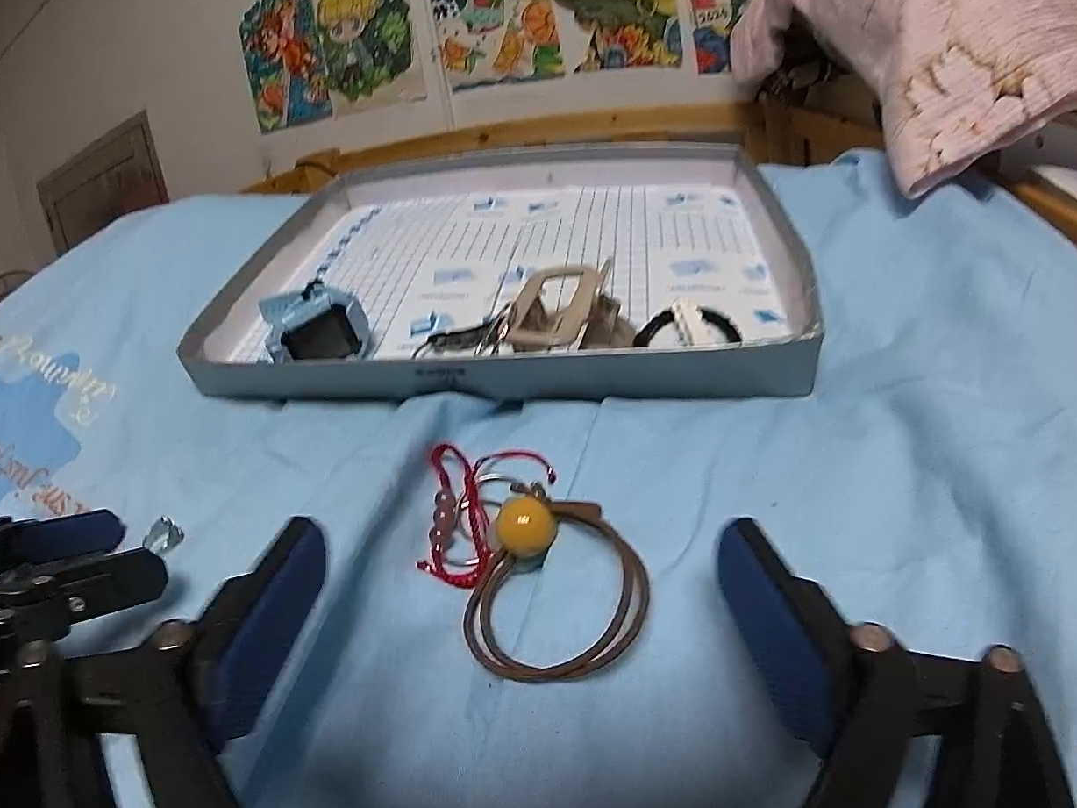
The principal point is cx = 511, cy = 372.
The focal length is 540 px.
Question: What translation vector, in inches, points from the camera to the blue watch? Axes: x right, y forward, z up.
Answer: (-4.0, 10.4, 1.1)

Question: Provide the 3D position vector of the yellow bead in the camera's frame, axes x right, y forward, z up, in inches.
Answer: (0.1, 6.1, -1.7)

